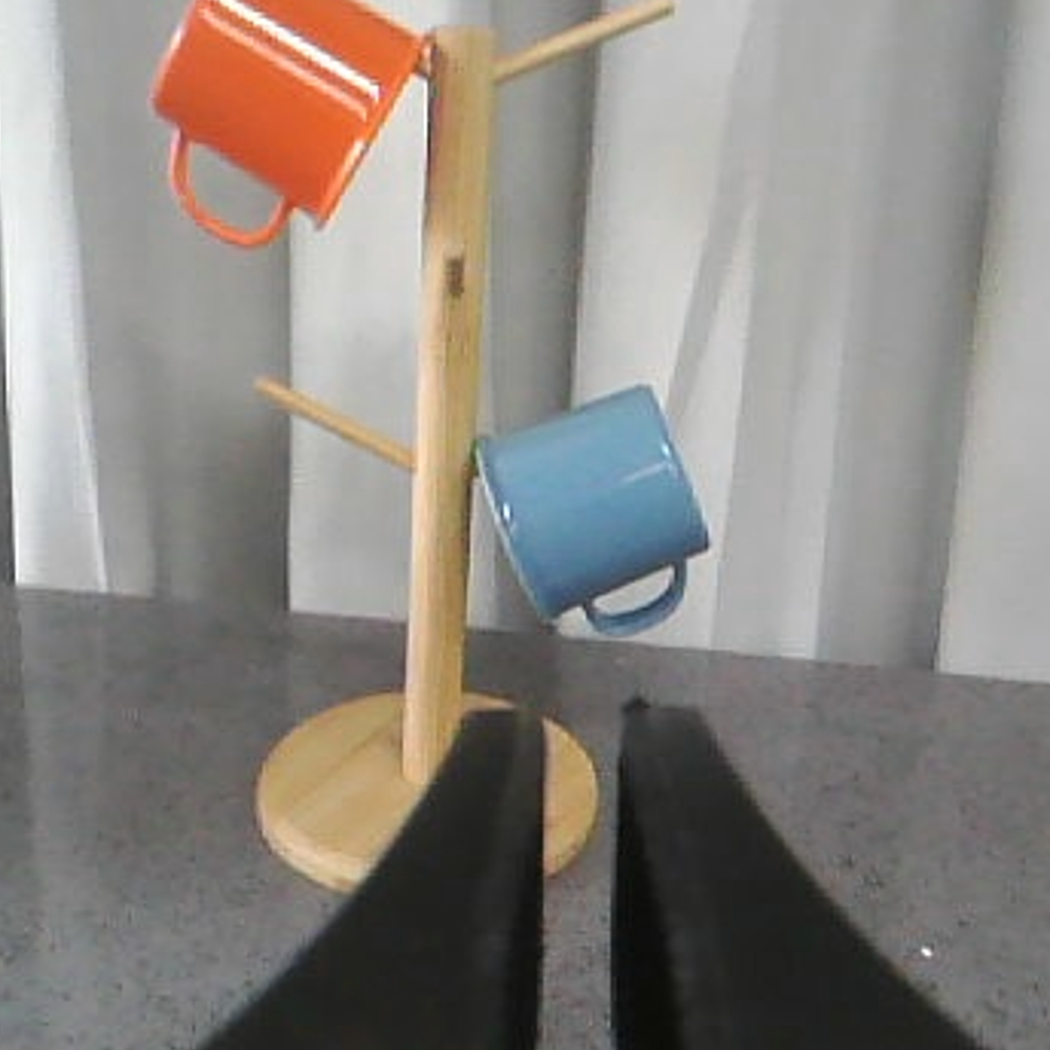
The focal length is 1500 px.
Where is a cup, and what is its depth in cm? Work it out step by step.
Position in the image: (590, 489)
Endpoints: (508, 552), (690, 490)
Span in pixels = sqrt((690 - 508)^2 + (552 - 490)^2) = 192 px
True span: about 6.8 cm
Distance from the camera = focal length * true span / span in pixels = 1500 * 6.8 / 192 = 53.1 cm
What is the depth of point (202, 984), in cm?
48.3
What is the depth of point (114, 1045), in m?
0.46
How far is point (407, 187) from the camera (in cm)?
64.3
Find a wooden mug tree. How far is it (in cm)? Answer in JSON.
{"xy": [346, 776], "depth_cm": 58.1}
